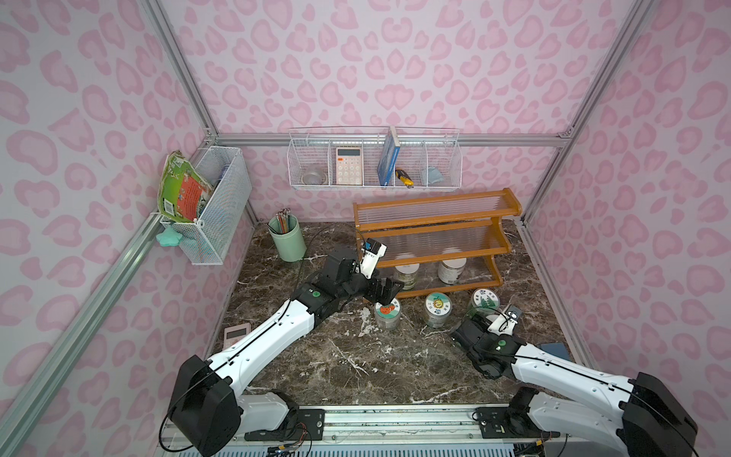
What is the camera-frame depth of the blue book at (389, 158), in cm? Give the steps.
Physical size: about 18.1 cm
Opposite edges: (382, 185), (396, 131)
Size in the image = sqrt((396 - 382)^2 + (185 - 131)^2) = 56 px
Focal length: about 280 px
Depth = focal length * physical size / size in the image = 280 * 18.1 / 56 = 90.5 cm
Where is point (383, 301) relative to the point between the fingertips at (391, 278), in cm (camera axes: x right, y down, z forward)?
-2.4, 4.4, -8.8
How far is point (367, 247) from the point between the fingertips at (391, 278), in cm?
14.3
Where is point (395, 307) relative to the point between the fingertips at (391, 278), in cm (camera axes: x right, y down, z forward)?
1.6, 10.0, 10.1
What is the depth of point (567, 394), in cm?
50.4
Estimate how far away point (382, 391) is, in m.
0.804
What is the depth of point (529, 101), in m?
0.901
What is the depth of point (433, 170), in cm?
103.1
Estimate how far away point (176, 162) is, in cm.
71.5
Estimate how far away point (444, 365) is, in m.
0.850
